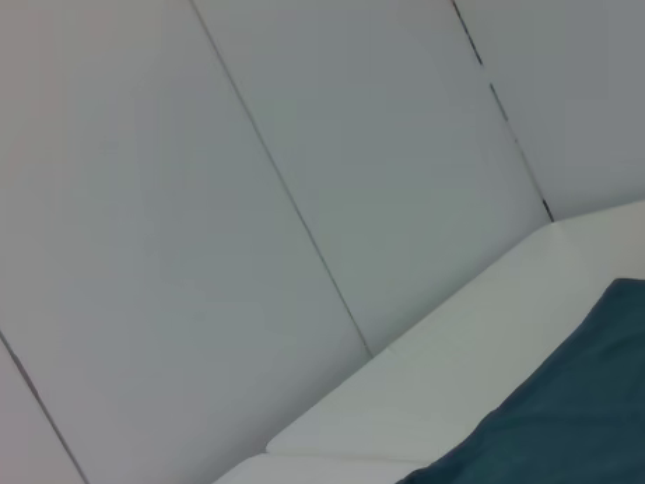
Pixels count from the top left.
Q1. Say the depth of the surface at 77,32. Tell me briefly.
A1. The camera is 942 millimeters from the surface at 77,32.

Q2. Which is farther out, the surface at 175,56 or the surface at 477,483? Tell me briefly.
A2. The surface at 175,56 is farther.

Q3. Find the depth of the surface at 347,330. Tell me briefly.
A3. The surface at 347,330 sits about 1090 millimeters away.

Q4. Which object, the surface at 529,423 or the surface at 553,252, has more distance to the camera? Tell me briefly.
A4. The farther one is the surface at 553,252.

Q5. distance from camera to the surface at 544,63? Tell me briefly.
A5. Estimated at 1170 millimeters.

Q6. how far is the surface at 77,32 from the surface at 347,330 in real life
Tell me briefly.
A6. Around 483 millimeters, point to point.

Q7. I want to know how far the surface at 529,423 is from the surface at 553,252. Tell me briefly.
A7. That's roughly 475 millimeters.

